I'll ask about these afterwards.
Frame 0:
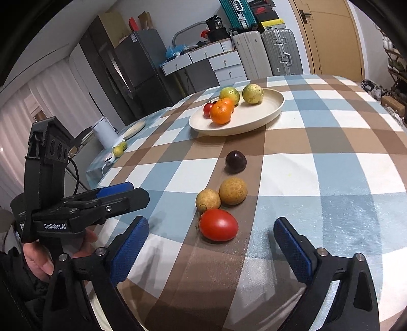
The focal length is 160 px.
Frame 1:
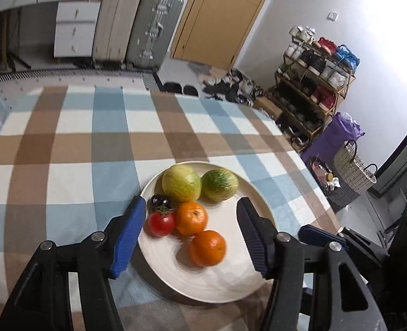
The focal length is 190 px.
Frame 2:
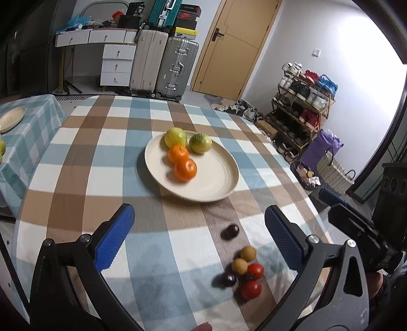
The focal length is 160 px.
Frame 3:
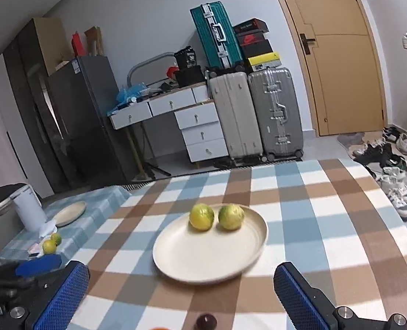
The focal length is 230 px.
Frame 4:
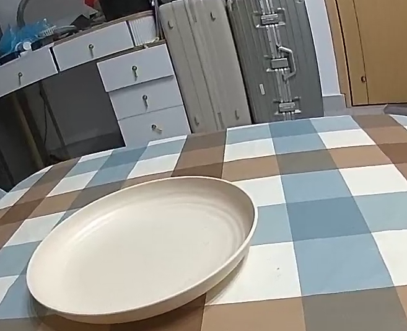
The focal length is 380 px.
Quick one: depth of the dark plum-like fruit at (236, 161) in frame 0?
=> Roughly 0.182 m
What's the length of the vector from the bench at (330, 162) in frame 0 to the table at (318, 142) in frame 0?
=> Roughly 0.042 m
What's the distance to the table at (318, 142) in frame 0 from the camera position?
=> Roughly 0.173 m
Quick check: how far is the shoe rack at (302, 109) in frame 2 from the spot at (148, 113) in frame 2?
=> Roughly 1.654 m
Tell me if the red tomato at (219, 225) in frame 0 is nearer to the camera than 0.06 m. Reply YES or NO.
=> NO
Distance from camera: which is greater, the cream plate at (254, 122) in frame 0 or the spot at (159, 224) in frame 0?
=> The cream plate at (254, 122) in frame 0
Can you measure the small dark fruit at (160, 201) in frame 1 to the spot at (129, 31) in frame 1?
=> Roughly 1.522 m
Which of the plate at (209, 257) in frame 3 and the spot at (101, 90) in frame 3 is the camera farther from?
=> The spot at (101, 90) in frame 3
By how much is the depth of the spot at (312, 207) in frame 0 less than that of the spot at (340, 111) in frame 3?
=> 1.910 m
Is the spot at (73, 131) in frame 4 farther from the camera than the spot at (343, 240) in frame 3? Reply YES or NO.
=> YES
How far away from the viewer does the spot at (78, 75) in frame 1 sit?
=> Roughly 1.074 m
